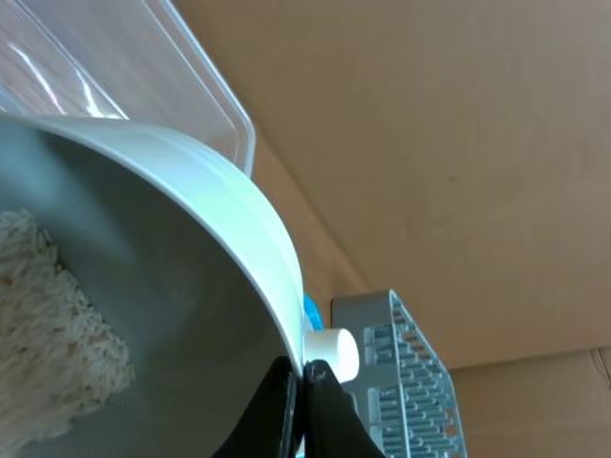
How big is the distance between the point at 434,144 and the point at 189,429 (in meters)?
0.610

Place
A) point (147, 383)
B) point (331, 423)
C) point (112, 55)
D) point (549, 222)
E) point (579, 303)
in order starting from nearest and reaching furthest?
1. point (331, 423)
2. point (147, 383)
3. point (112, 55)
4. point (549, 222)
5. point (579, 303)

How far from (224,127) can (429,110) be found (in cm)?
35.8

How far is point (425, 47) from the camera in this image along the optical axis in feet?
1.794

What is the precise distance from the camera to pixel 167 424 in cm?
13.8

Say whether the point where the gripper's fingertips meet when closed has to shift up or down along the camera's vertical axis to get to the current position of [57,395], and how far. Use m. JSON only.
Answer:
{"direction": "down", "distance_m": 0.019}

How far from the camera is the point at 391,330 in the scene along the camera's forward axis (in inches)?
25.52

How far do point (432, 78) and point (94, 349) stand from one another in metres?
0.563

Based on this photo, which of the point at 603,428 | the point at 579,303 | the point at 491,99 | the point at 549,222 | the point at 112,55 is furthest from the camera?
the point at 603,428

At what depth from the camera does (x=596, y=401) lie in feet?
3.584

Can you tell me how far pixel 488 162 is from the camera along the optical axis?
680mm

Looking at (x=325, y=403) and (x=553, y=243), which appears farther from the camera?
(x=553, y=243)

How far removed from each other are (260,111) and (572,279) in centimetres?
76.4

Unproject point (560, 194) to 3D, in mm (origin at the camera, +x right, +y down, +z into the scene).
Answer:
(447, -61, 725)

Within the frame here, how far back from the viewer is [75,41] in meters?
0.330

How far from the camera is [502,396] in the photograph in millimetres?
1185

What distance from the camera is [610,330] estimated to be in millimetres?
1057

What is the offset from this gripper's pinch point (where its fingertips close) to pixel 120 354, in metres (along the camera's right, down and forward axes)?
(-0.063, 0.010, 0.049)

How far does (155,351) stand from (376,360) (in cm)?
53.1

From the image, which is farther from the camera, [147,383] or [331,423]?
[147,383]

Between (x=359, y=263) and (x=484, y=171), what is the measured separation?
32.0 cm

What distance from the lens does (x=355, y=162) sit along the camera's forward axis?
69.3 centimetres

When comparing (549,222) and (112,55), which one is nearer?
(112,55)

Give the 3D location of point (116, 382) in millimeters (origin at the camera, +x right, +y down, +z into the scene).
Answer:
(-65, 53, 141)

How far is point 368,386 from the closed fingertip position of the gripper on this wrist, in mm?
560

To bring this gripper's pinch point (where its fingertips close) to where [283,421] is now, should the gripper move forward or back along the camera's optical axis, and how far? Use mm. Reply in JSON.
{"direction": "back", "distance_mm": 30}

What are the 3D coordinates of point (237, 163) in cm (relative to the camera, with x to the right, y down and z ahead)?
(-5.9, -5.7, 36.0)
